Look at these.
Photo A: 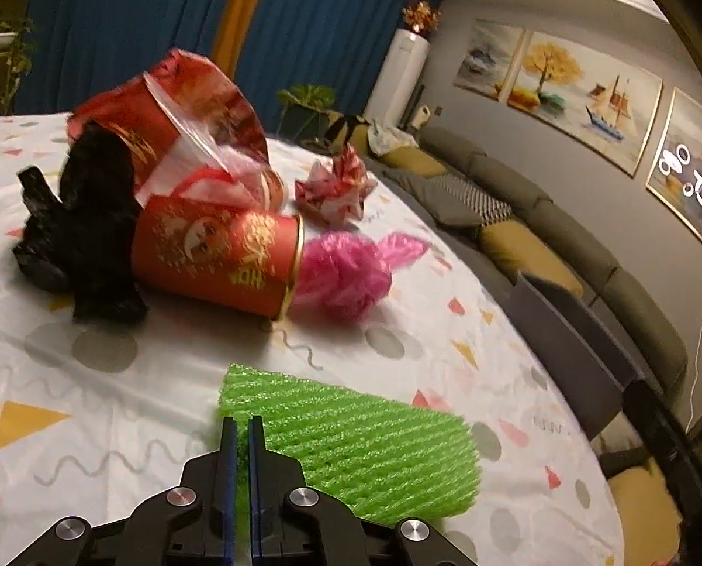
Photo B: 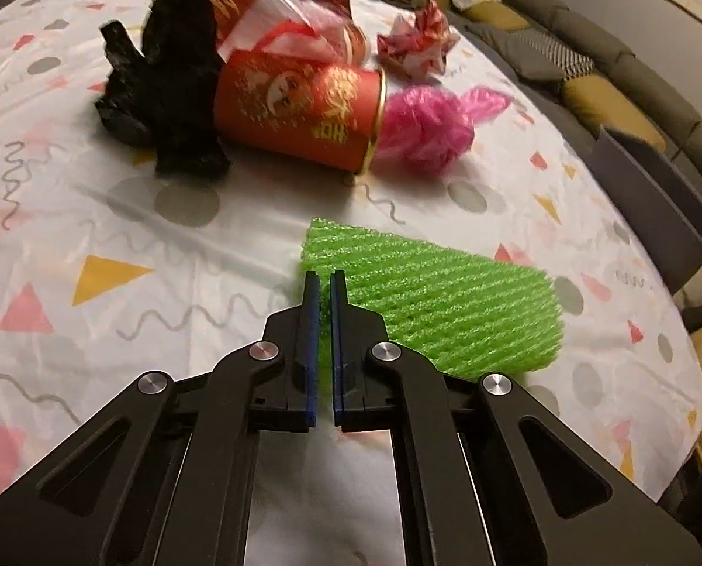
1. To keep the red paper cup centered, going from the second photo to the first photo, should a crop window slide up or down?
down
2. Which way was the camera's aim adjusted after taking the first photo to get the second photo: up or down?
down
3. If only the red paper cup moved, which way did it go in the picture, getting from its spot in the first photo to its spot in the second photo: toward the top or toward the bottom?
toward the top
